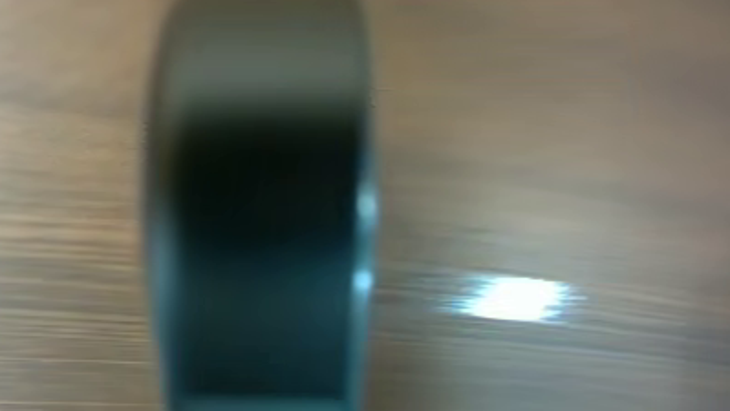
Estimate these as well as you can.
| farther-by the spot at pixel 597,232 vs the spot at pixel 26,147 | 9 centimeters |
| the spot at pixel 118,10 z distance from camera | 19 centimeters |
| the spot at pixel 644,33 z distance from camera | 28 centimeters |
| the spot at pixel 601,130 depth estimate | 27 centimeters |
